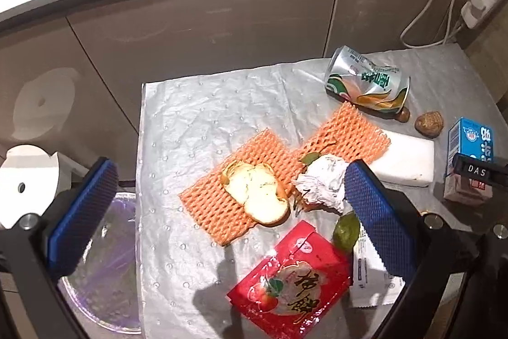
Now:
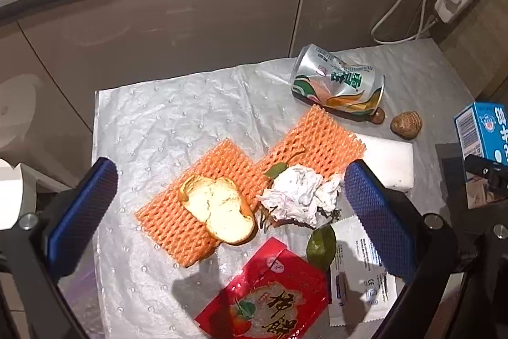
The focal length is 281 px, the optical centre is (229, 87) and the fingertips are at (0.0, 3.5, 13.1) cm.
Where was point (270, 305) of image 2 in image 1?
[297, 283]
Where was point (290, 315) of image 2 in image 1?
[314, 295]
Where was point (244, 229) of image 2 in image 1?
[279, 211]
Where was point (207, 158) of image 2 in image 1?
[248, 146]
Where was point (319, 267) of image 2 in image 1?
[344, 250]
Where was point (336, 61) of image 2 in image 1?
[366, 62]
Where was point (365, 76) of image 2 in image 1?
[393, 76]
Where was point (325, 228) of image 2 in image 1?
[350, 215]
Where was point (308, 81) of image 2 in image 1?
[340, 79]
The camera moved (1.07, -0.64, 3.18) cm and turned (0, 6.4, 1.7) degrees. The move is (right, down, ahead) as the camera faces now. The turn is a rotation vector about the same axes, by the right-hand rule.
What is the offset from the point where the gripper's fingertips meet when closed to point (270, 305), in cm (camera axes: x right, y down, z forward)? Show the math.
In image 1: (297, 283)
Lens distortion: too large to triangulate
Depth by eye ≈ 20.0 cm
Right of the camera ≈ 3.8 cm
Down from the camera ≈ 20.3 cm
From the fingertips = (right, down, depth) − fingertips = (3.8, 20.3, 20.0) − (0.0, 3.5, 13.1) = (3.8, 16.8, 6.9) cm
Between the fingers? no
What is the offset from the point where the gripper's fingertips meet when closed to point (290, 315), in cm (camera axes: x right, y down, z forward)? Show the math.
In image 1: (314, 295)
Lens distortion: too large to triangulate
Depth by eye ≈ 19.3 cm
Right of the camera ≈ 5.7 cm
Down from the camera ≈ 21.4 cm
From the fingertips = (right, down, depth) − fingertips = (5.7, 21.4, 19.3) − (0.0, 3.5, 13.1) = (5.7, 17.9, 6.2) cm
Between the fingers? no
